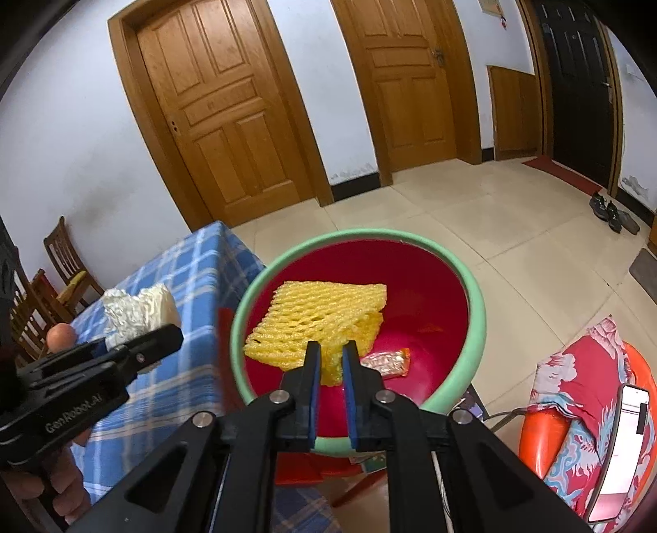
What's the camera depth reading for the red basin at (478, 312)? Give it in cm. Leave out the unit.
16.4
How far is point (176, 133) from me, looking through this camera? Give it in cm. Leave out the unit.
125.6
Find the distance between point (461, 216) and point (324, 80). Give it in cm. Leave out the unit.
112.1
What's the depth to point (461, 216)? Give it in cm. Leave out the unit.
120.8
Quick sanity check: point (426, 416) more than 10 centimetres out from the camera?
No
point (375, 124) further than 200 centimetres from cam
No
I'd like the distance from the camera to point (324, 80). Give it in cm. Leave out the unit.
111.9
Estimate how far from the lens point (182, 329) is. Give it in cm. Leave out the unit.
23.3
